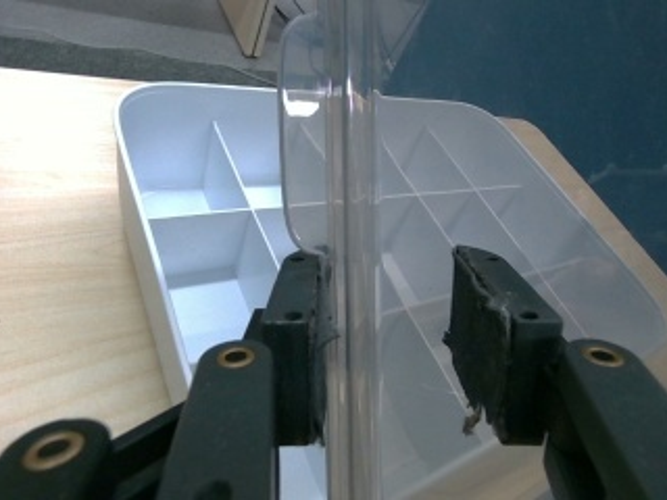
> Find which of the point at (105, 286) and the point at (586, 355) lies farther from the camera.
the point at (105, 286)
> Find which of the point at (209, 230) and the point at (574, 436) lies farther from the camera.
the point at (209, 230)
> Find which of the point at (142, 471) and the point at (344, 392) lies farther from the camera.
the point at (344, 392)
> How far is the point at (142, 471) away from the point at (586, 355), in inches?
2.6 inches
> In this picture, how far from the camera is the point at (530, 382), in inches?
2.9 inches
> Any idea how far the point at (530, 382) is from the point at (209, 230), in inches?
8.0 inches
